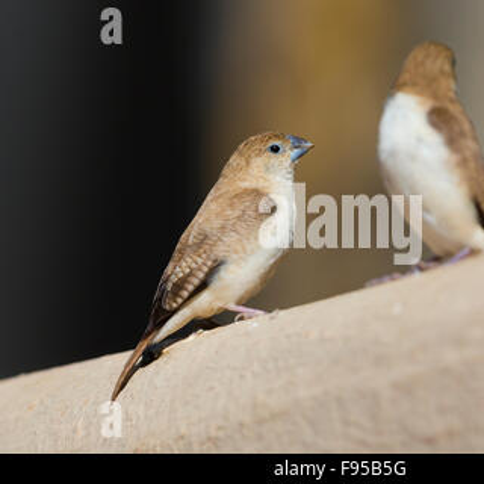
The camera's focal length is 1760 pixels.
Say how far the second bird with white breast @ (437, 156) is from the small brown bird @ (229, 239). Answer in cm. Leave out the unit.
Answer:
8.4
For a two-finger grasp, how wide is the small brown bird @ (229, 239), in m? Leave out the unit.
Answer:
0.031
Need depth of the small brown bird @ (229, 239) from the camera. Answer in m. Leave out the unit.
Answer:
0.593
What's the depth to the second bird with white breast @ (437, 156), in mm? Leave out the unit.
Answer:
552
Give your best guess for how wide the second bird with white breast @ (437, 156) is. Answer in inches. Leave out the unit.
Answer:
1.3
